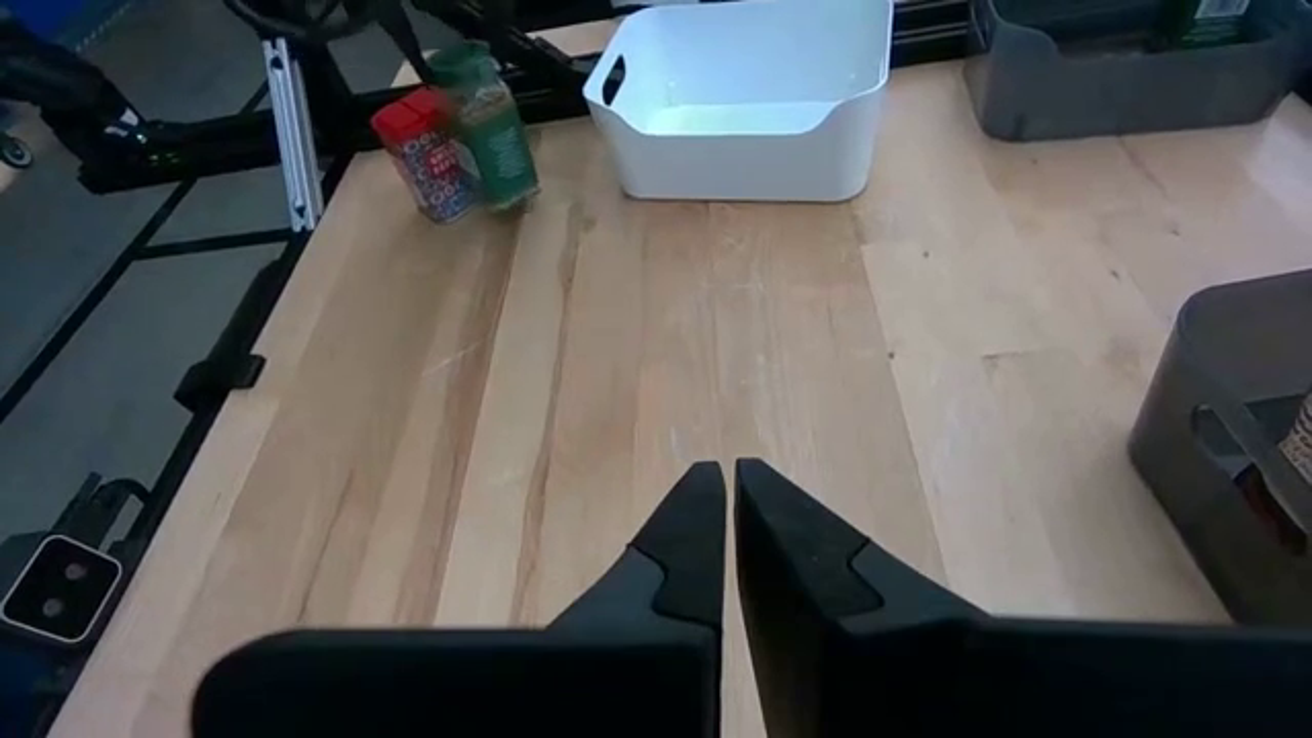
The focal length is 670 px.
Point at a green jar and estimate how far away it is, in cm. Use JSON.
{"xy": [488, 130], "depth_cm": 45.3}
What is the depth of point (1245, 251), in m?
0.366
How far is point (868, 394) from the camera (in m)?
0.351
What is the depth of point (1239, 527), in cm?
24.0
